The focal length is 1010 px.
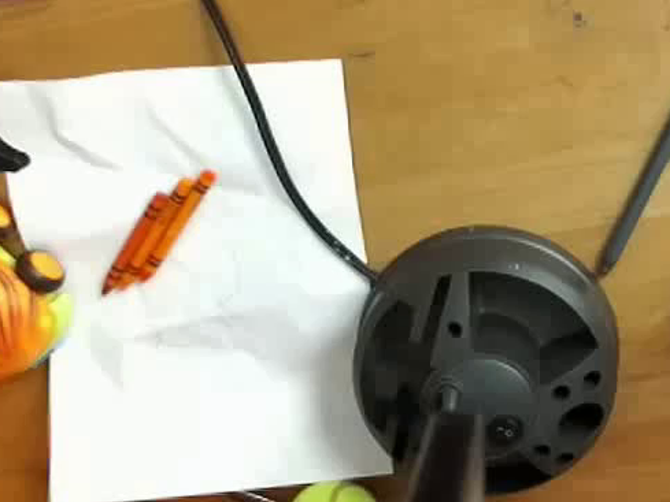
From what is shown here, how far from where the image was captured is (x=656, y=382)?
642 millimetres

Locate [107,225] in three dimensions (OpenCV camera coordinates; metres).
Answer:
(-0.135, -0.014, 0.670)

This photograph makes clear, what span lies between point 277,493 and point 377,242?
0.648 ft

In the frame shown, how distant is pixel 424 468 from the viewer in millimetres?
135

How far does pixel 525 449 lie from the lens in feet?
1.913

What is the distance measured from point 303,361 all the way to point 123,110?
18.6 cm

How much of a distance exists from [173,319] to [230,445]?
92 millimetres

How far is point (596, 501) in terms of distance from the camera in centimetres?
67.8

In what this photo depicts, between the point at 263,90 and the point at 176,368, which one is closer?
the point at 263,90

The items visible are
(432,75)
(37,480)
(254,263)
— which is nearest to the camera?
(432,75)

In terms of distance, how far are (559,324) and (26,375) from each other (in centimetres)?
36.0

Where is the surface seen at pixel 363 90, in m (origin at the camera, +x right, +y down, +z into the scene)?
(0.019, -0.094, 0.616)

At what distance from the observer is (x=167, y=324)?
2.249 feet

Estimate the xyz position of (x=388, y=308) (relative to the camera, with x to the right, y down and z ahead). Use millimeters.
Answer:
(32, 34, 606)

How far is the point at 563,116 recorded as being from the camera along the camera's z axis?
0.597 metres

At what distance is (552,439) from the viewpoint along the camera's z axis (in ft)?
1.917

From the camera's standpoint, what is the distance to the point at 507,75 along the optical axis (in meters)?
0.597

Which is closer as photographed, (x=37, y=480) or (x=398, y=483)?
(x=398, y=483)

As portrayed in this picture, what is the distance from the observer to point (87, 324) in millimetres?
697

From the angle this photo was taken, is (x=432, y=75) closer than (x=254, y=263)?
Yes

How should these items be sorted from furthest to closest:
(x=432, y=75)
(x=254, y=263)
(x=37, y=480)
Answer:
(x=37, y=480) > (x=254, y=263) > (x=432, y=75)

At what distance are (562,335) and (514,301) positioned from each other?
1.42 inches

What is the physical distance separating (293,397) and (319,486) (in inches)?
2.48
